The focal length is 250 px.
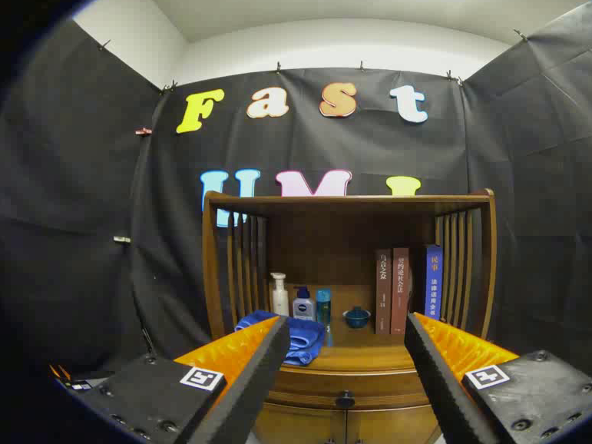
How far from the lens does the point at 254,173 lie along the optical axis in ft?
3.949

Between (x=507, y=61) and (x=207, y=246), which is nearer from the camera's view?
(x=207, y=246)

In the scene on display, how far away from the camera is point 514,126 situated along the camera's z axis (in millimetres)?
744

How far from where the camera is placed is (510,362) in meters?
0.051

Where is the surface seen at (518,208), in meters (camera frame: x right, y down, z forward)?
(0.902, -0.059, 0.732)

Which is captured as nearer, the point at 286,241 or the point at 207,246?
the point at 207,246

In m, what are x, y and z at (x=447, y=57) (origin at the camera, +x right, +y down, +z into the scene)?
(0.983, -1.352, 1.156)

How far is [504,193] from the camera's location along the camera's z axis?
81.8cm

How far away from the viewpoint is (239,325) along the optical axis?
0.496 meters

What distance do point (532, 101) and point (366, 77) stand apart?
958mm

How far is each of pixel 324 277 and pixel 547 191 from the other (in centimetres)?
92.0

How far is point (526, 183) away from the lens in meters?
0.691

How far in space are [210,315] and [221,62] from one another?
73.55 inches

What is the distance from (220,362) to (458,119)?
4.998 ft

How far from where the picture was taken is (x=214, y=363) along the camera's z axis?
3.46 inches

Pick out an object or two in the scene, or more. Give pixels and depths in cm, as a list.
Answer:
- pump bottle (279, 296): 65.2 cm
- folded blue towel (302, 337): 47.0 cm
- small blue bowl (356, 317): 61.3 cm
- dark round knob (345, 398): 37.1 cm
- countertop (367, 356): 45.7 cm

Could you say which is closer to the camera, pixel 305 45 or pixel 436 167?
pixel 436 167

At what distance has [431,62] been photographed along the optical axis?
118.7cm
